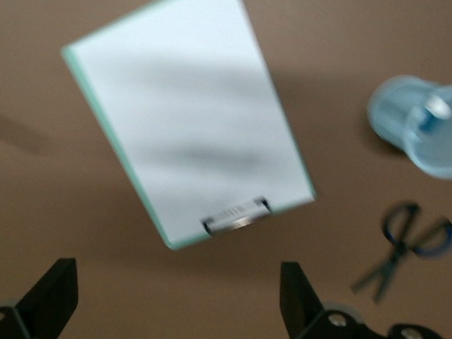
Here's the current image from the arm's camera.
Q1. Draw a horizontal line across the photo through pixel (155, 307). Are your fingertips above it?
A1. Yes

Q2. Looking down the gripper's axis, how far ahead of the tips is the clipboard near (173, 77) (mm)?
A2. 284 mm

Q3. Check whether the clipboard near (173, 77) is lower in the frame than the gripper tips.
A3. No

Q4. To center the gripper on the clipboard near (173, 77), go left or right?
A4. Left

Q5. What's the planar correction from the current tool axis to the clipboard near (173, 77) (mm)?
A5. 25 mm to the left / 111 mm up

